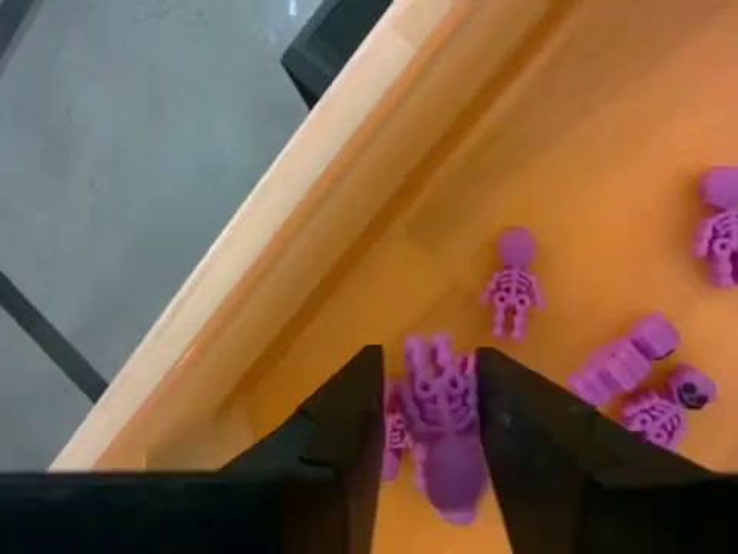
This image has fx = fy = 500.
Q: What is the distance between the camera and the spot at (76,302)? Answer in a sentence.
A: The z-distance from the camera to the spot at (76,302) is 92.5 centimeters.
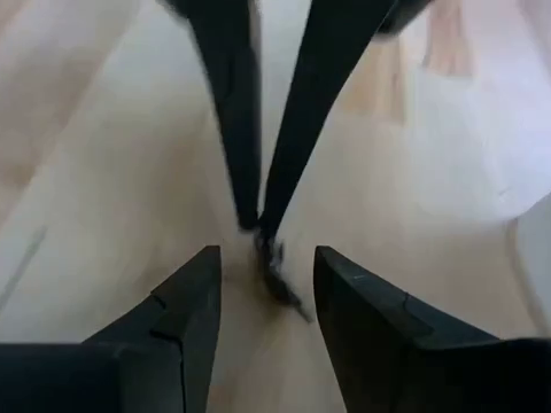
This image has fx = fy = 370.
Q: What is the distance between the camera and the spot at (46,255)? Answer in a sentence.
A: The z-distance from the camera to the spot at (46,255) is 10.2 centimeters.
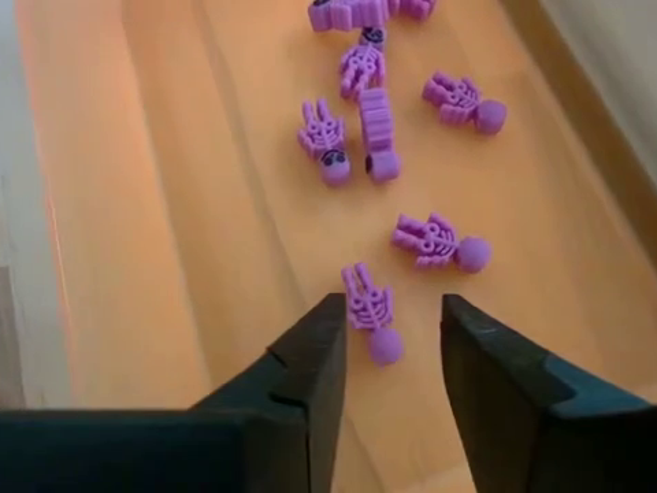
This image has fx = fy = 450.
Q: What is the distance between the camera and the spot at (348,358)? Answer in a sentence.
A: The z-distance from the camera to the spot at (348,358) is 15.2 centimeters.
